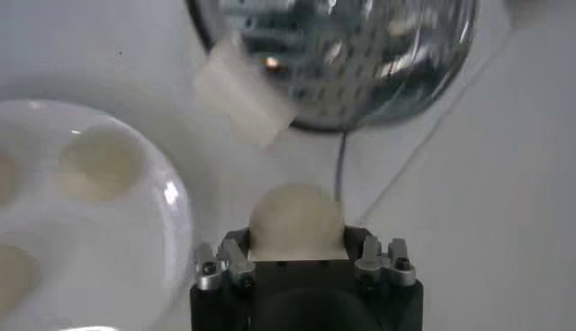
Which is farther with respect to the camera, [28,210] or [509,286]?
[509,286]

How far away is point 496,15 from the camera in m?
0.669

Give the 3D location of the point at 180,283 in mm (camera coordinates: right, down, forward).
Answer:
(-149, 153, 400)

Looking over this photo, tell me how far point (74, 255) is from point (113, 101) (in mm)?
198

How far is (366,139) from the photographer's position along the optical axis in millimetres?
537

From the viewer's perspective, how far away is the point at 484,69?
65.9 cm

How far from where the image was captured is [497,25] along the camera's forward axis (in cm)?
67.2

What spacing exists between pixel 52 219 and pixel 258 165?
0.267 metres

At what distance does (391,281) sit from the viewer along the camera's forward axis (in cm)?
14.7

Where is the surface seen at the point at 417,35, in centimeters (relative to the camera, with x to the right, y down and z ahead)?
(14.4, -15.3, 33.4)

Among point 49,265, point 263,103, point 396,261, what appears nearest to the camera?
point 396,261

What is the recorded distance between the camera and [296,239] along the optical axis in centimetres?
22.1

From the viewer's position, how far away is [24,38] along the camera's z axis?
336 mm

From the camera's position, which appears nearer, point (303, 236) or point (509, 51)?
point (303, 236)

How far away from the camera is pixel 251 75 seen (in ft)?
0.784

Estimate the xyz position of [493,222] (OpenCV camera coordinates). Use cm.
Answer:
(47.9, 12.2, 69.1)

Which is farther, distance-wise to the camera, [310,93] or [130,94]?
[130,94]

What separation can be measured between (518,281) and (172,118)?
888 millimetres

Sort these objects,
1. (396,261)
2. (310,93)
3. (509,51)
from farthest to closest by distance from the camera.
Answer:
1. (509,51)
2. (310,93)
3. (396,261)

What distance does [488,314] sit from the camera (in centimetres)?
70.2

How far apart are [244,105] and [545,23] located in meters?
0.860

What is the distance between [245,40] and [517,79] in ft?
2.395

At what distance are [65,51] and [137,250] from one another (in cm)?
25.9
